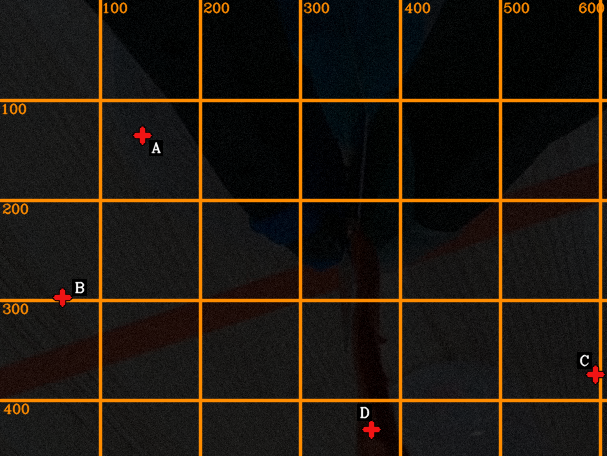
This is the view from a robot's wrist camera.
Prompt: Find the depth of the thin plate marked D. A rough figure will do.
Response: 10 cm.

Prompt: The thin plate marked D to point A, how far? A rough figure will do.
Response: 13 cm.

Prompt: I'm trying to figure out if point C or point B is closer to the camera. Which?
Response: Point B.

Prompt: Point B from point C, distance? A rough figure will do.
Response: 28 cm.

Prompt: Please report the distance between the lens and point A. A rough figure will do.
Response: 19 cm.

